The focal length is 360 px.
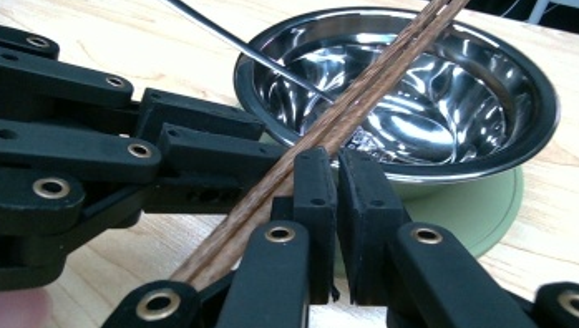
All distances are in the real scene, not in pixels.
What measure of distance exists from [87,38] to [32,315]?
277 millimetres

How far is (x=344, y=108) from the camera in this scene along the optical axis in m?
0.12

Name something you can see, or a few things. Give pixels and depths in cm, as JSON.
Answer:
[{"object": "flat pale-green round mat", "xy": [467, 209], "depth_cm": 16.1}, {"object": "chopsticks", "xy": [350, 100], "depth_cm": 12.5}, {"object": "bowl", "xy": [481, 93], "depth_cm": 17.6}]

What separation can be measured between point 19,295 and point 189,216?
91 millimetres

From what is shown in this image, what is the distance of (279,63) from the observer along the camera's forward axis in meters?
0.17

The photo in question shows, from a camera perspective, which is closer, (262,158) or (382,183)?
(382,183)

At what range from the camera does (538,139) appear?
0.12 metres

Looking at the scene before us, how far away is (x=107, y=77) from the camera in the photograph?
10.3 cm

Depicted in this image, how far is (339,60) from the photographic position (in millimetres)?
207

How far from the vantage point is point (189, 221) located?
0.17 metres

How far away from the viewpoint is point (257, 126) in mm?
122

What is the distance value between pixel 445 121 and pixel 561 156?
0.230 feet

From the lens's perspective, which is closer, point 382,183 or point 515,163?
point 382,183

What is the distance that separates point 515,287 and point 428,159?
0.216 feet

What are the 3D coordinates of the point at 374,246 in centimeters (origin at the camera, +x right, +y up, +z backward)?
(1.6, -1.6, -6.9)

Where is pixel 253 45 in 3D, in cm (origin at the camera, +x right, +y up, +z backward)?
(-1.7, 5.7, -17.5)

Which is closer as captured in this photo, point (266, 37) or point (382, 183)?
point (382, 183)

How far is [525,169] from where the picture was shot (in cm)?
18.5
